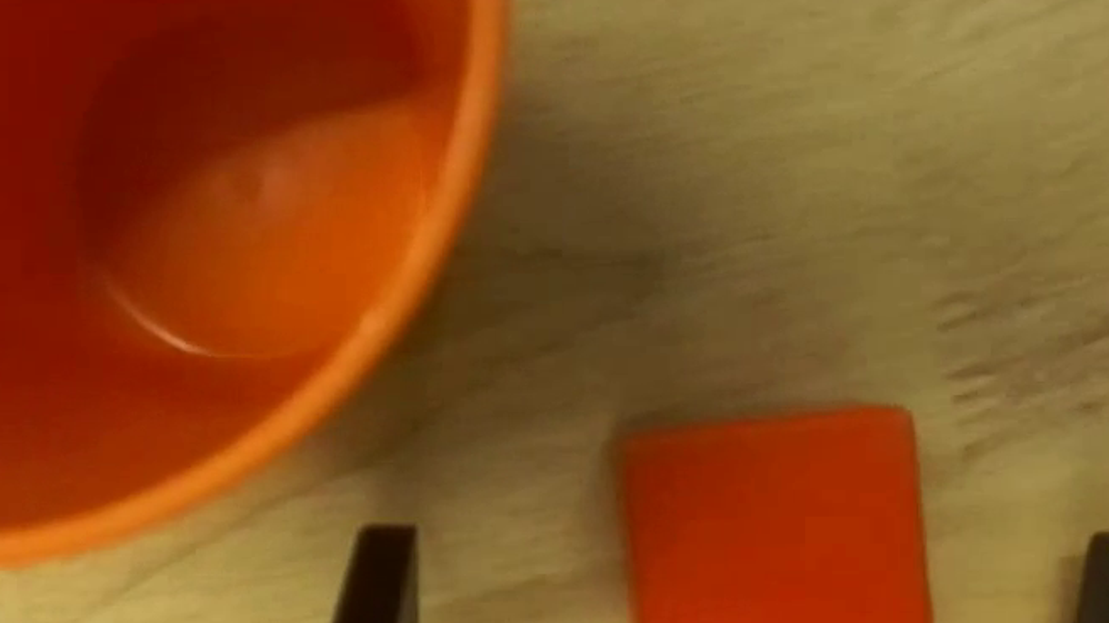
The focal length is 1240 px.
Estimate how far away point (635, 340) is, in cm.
16.6
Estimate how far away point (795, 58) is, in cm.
16.3
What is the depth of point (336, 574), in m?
0.169
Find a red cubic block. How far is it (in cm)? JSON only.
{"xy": [780, 563], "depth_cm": 14.3}
